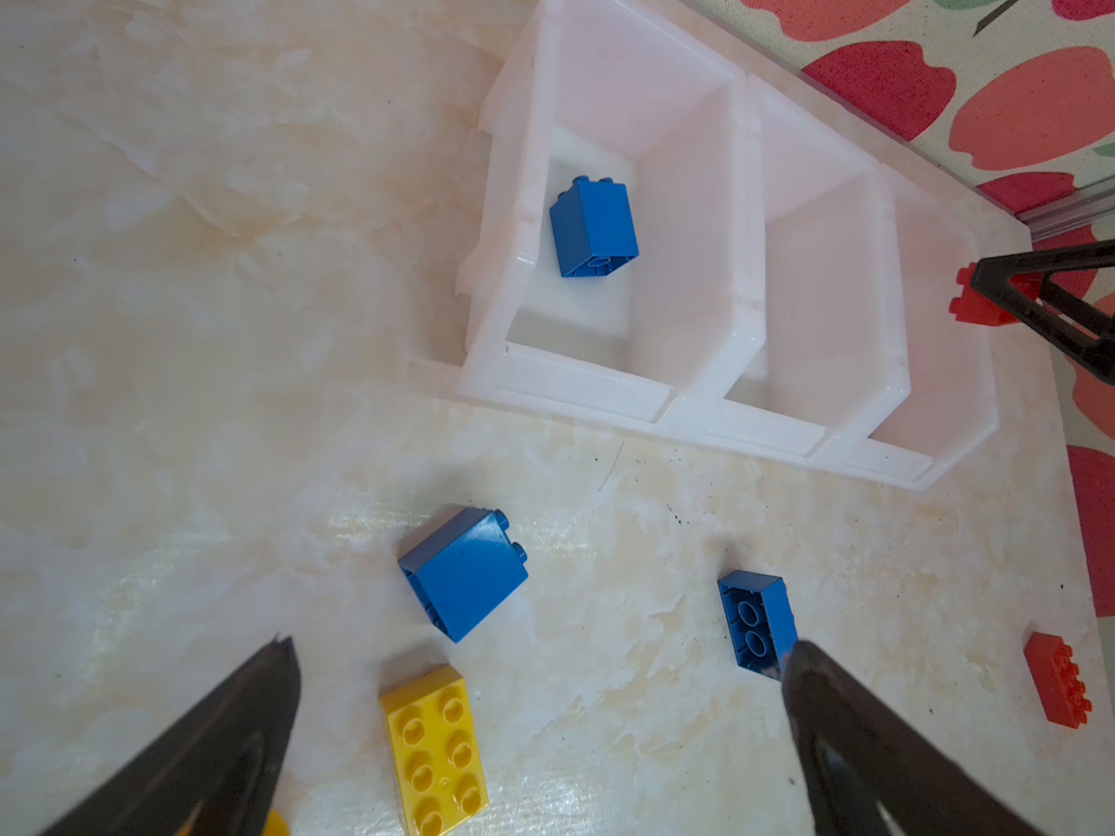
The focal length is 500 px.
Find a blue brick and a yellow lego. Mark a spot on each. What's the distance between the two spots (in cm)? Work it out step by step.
Blue brick: pixel (756, 598), depth ≈ 28.6 cm
Yellow lego: pixel (428, 710), depth ≈ 19.8 cm
Difference across the image ≈ 16.8 cm
Depth difference = 28.6 - 19.8 = 8.8 cm
Distance = √(difference across the image² + depth difference²) = √(16.8² + 8.8²) = 19.0 cm
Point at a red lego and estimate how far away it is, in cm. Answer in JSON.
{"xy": [1050, 654], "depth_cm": 44.2}
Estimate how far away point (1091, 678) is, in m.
0.51
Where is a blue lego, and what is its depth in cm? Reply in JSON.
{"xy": [463, 566], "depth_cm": 20.1}
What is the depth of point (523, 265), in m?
0.19
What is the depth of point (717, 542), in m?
0.31
